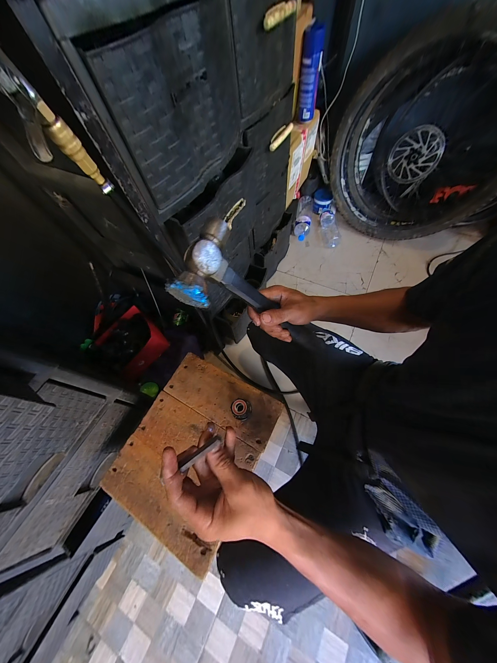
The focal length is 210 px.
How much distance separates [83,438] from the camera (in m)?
0.41

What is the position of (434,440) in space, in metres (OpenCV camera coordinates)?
(0.217, 0.127, 0.243)

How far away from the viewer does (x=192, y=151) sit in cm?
39.4

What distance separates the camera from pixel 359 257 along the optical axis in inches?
42.67

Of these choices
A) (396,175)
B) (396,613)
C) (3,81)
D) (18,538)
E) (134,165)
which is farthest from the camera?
(396,175)

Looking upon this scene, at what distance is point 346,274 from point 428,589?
1.03 m

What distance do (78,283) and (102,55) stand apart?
26.07 inches

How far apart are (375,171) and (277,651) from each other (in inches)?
71.86

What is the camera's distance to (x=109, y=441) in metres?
0.48

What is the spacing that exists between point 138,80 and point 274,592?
2.735 feet

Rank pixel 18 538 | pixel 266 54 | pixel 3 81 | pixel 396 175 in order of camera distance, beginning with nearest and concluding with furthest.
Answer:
1. pixel 3 81
2. pixel 18 538
3. pixel 266 54
4. pixel 396 175

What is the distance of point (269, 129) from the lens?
0.59m

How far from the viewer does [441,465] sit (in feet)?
0.76

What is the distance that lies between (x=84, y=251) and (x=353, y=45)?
128.7 centimetres

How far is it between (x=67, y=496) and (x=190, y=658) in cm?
58.6

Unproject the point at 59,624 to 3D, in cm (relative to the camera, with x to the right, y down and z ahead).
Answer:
(-47.9, 74.1, 52.8)

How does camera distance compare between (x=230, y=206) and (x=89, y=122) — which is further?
(x=230, y=206)

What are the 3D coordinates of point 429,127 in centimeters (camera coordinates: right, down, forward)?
(66.6, -75.2, 76.9)

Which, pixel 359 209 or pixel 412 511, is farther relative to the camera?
pixel 359 209

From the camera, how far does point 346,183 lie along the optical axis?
3.491ft

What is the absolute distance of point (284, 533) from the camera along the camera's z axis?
0.24 metres

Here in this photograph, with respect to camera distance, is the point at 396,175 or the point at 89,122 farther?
the point at 396,175

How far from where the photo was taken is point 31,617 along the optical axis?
1.512 ft
